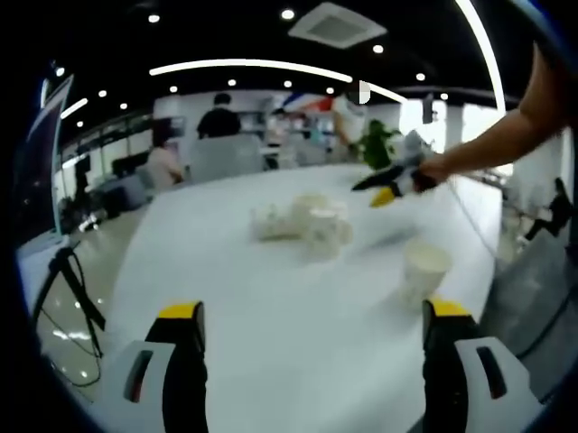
Please tell me the depth of pixel x=240, y=296 as seen from the camera. In m, please. Leave out the unit. Answer: 0.26
Check whether the distance from the camera to pixel x=345, y=142 exceeds 2 meters. Answer: no
Pixel x=406, y=275 closer than 0.5 meters to the lens? Answer: yes
